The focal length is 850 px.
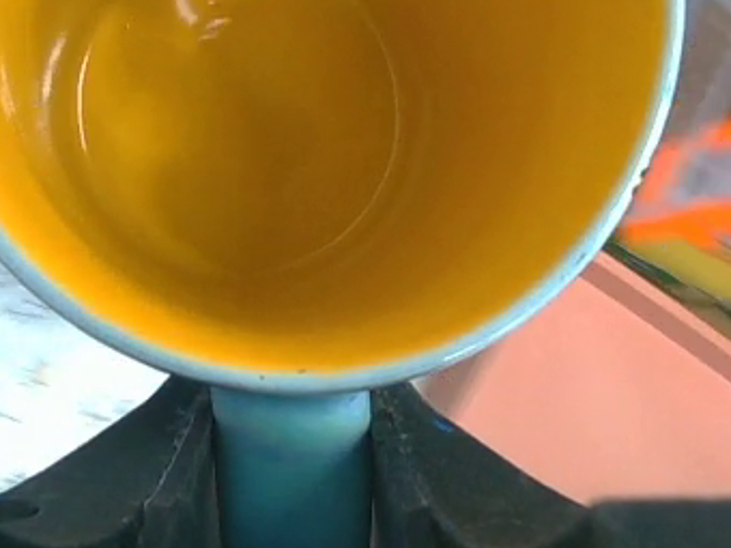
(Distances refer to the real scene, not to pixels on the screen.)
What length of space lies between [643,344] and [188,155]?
392 mm

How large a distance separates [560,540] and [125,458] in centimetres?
5.8

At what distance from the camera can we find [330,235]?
158 millimetres

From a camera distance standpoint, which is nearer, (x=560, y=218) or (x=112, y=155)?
(x=560, y=218)

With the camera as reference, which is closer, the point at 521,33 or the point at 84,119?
the point at 521,33

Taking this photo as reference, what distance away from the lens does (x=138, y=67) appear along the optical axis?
14.5 centimetres

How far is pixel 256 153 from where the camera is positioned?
0.502 ft

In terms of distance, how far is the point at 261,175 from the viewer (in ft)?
0.504

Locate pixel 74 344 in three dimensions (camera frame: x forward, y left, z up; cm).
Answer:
(38.5, 13.6, -3.3)

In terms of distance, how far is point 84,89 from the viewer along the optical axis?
0.141 meters

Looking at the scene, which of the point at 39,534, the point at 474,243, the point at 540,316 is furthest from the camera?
the point at 540,316

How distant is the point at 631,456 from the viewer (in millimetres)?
479

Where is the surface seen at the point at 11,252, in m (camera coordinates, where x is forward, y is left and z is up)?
(0.076, 0.033, 0.002)

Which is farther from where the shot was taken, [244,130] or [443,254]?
[244,130]

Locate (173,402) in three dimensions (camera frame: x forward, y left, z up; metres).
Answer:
(0.107, 0.025, -0.016)

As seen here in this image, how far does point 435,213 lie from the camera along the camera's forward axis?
13.5 cm

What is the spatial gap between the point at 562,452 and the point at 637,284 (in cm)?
9.9

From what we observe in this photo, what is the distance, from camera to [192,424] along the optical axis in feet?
0.325

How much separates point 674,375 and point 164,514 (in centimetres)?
46.4

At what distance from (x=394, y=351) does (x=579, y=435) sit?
40.3cm

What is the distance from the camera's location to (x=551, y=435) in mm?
460

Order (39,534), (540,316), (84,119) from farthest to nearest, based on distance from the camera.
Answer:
(540,316)
(84,119)
(39,534)

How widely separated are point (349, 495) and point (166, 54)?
84 millimetres
